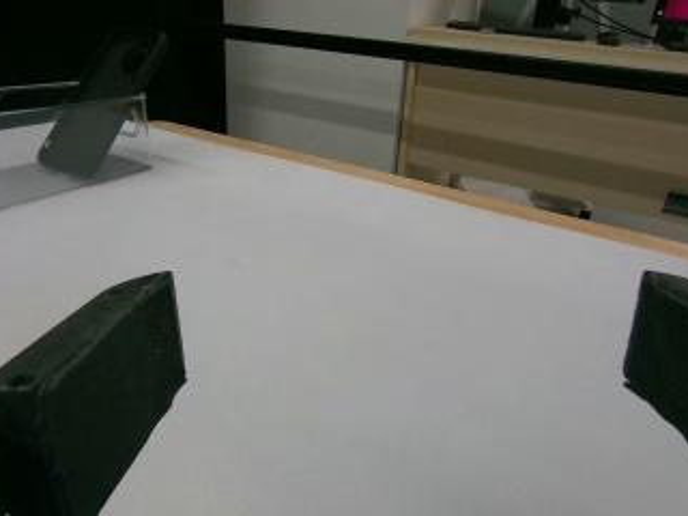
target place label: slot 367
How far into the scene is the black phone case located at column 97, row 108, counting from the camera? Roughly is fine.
Roughly 0.4 meters.
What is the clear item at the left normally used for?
holding or displaying things
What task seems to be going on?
An open gripper is over a table, perhaps about to handle the dark phone-like object in the clear holder.
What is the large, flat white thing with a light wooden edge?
a table
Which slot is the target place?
slot 367
